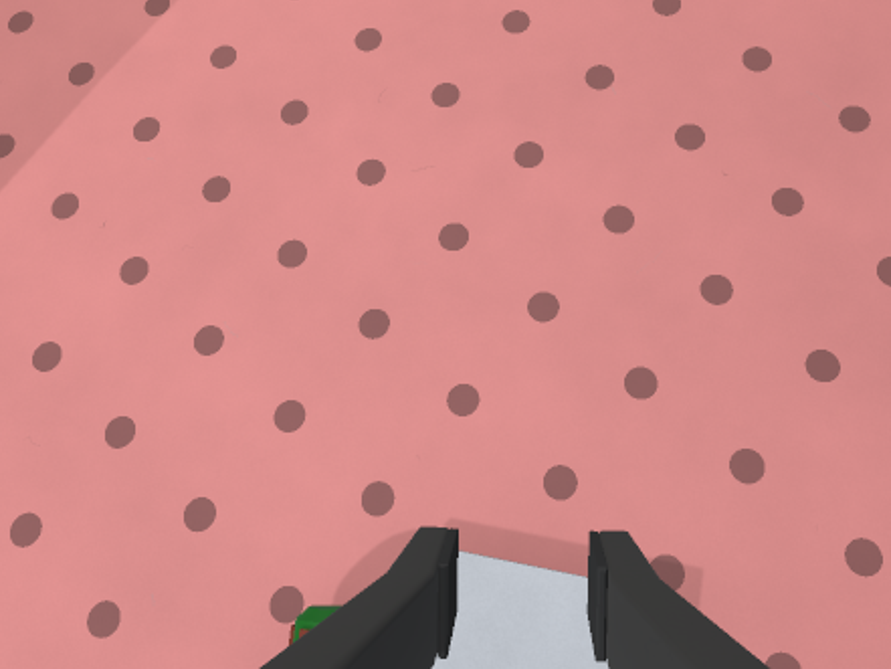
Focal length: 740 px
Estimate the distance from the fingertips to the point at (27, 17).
approximately 11.9 inches
